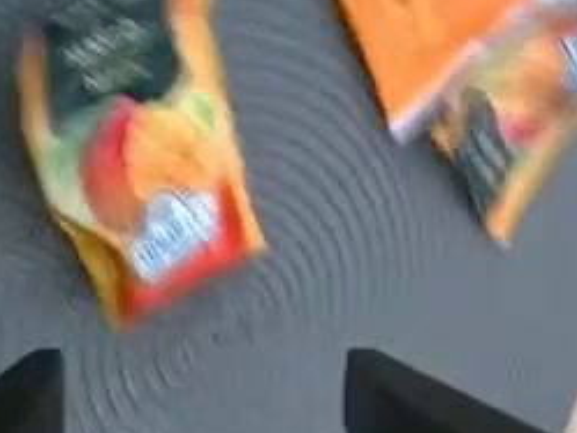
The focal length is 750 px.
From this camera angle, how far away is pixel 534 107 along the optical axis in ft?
0.904

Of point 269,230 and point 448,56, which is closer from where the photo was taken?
point 269,230

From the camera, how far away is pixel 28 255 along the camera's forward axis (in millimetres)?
172

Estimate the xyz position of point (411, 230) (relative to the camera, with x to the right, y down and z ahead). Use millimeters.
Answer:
(38, 5, 258)

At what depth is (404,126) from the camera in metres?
0.243

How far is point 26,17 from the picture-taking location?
16.4 centimetres

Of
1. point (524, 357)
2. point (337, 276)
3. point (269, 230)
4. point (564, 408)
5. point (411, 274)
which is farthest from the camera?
point (564, 408)

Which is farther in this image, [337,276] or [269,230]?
[337,276]

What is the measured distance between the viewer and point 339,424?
0.825ft

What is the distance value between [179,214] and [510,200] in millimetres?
152

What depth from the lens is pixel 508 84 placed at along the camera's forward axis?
0.871 feet

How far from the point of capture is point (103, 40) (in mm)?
163

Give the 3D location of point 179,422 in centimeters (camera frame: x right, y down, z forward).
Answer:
(-3.1, 5.9, 20.9)

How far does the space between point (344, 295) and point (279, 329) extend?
0.026m

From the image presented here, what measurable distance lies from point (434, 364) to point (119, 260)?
0.488ft

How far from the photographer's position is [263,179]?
21.4 cm

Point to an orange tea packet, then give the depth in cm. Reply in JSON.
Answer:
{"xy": [133, 140], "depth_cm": 15.9}

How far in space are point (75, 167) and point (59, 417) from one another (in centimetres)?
7.2
